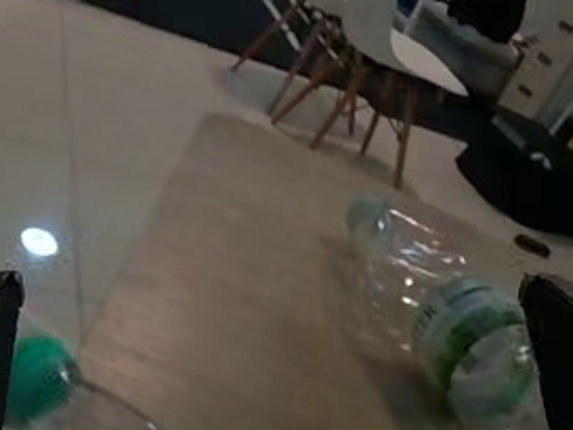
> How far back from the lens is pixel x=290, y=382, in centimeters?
43.1 cm
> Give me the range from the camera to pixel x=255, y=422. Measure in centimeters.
39.1 cm
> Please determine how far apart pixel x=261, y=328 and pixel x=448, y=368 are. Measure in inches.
3.9 in
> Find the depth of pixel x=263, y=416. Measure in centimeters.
39.8 cm
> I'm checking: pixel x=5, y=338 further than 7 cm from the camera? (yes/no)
yes
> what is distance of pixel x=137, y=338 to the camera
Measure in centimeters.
40.6 cm
